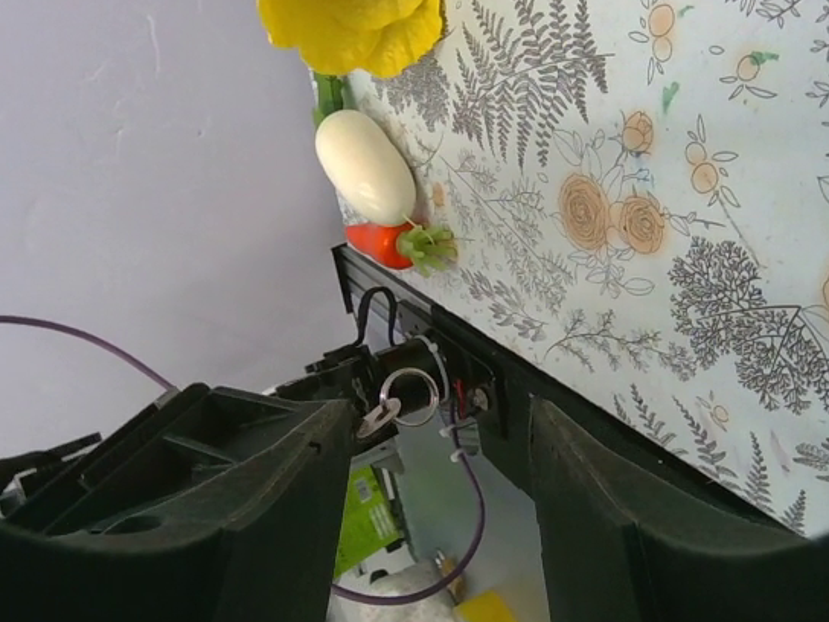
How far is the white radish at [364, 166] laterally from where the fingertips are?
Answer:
Left 63 mm.
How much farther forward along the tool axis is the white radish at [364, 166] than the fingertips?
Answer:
~317 mm.
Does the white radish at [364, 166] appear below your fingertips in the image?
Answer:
No.
